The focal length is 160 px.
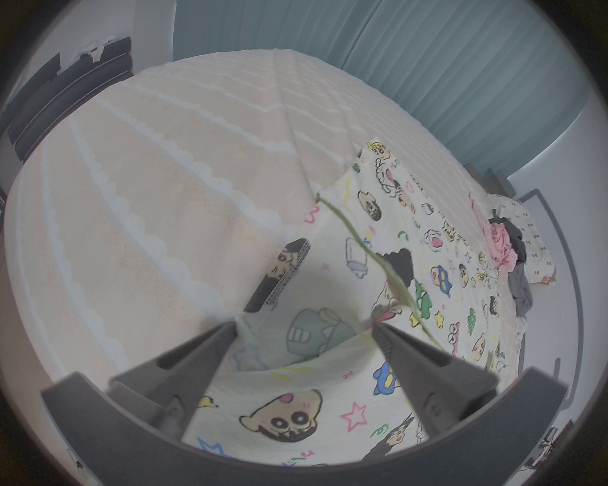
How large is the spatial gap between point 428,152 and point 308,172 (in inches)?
22.73

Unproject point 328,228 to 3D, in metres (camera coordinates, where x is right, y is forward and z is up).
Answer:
(0.022, 0.139, 0.012)

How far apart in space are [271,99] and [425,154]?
19.55 inches

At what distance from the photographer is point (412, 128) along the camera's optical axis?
0.528m

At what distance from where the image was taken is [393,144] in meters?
0.322

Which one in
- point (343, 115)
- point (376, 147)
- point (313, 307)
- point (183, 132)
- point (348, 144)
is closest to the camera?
point (313, 307)

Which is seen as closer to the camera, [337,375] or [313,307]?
[337,375]

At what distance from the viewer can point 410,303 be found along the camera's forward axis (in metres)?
0.140

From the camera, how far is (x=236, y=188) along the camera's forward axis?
0.444ft

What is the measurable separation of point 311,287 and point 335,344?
1.79 inches

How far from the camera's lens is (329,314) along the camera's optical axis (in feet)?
0.369

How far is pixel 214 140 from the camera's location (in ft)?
0.491

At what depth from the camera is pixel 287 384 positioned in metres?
0.075

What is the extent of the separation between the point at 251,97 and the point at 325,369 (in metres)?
0.358

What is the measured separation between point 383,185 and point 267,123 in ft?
0.581

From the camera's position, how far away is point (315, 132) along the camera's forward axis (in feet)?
0.699

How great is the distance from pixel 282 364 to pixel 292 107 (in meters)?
0.339

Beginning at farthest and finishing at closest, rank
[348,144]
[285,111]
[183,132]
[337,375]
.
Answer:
1. [348,144]
2. [285,111]
3. [183,132]
4. [337,375]

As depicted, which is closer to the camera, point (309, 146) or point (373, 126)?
point (309, 146)

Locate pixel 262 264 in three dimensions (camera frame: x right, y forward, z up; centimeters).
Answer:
(-3.0, 11.8, -1.6)

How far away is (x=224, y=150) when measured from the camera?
0.487ft

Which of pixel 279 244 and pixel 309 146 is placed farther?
pixel 309 146

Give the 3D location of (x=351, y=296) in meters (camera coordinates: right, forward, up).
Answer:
(0.037, 0.121, -0.041)
